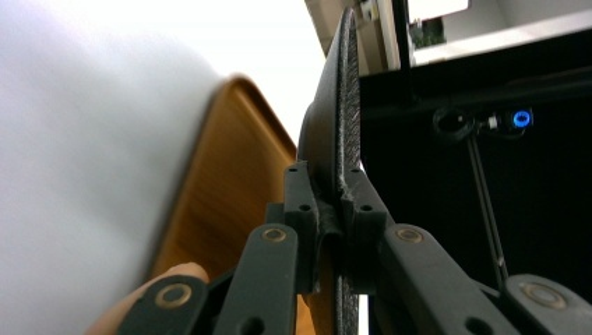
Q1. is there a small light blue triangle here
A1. No

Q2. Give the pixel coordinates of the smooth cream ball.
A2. I can't tell, because I don't see any smooth cream ball.

